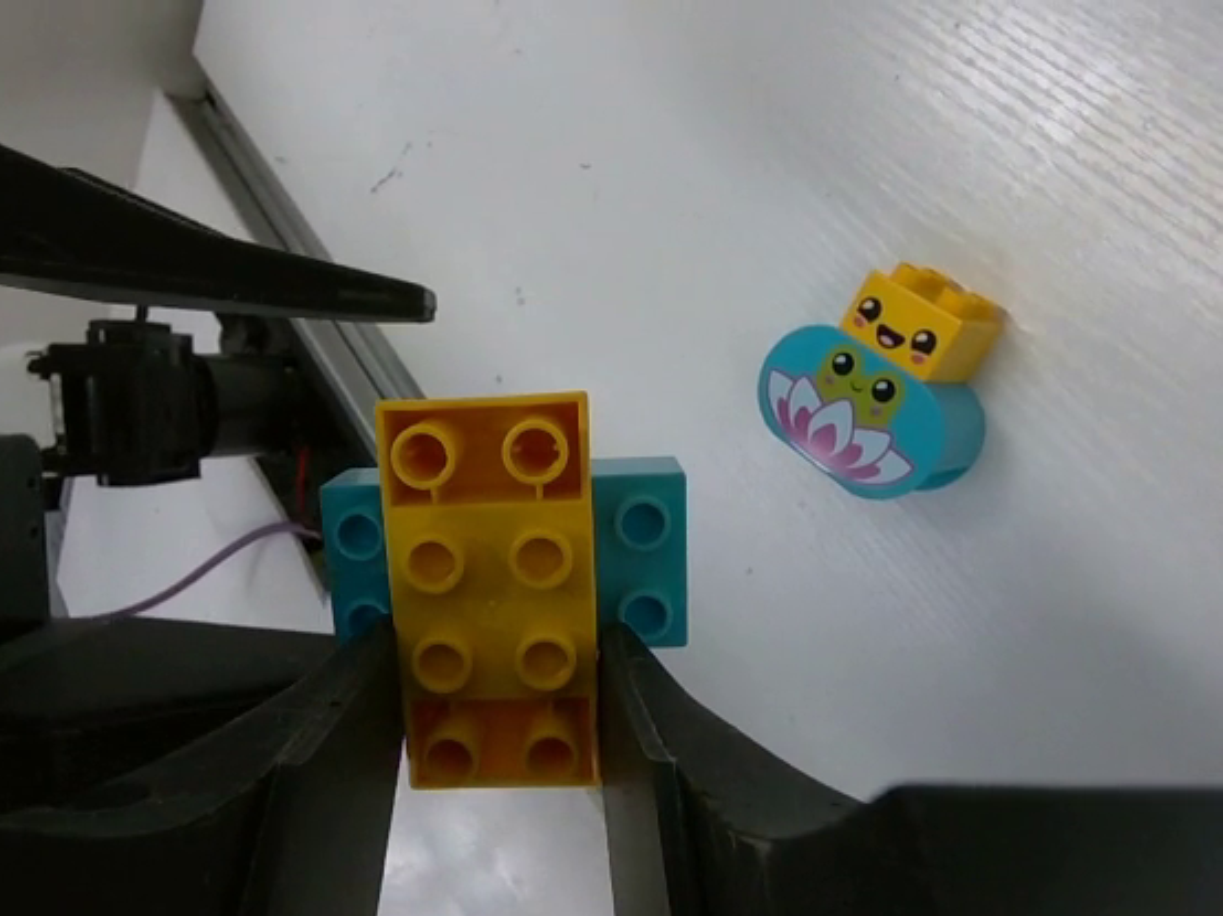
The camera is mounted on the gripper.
Input: If a printer prints this photo starting from its bottom edge, which of the yellow-orange lego at x=937, y=329 or the teal lego at x=641, y=491 gets printed first?
[A] the yellow-orange lego [B] the teal lego
Output: B
Input: Suppose you tipped the photo onto its side so its top edge faced right. Which of the teal lego at x=641, y=491 or the yellow-orange lego at x=937, y=329 would sit nearer the left edge?
[A] the yellow-orange lego [B] the teal lego
Output: B
Input: To line the yellow-orange lego at x=937, y=329 up vertically with the teal lego at x=641, y=491 in the picture, must the yellow-orange lego at x=937, y=329 slide to the left?
[A] yes [B] no
Output: A
